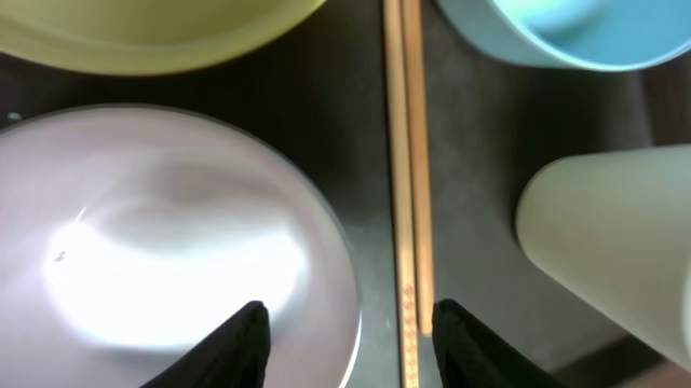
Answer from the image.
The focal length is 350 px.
How far is the wooden chopstick seen at 423,296 from the end of the gripper fingers?
A: 8 centimetres B: 1 centimetre C: 4 centimetres D: 2 centimetres
=> A
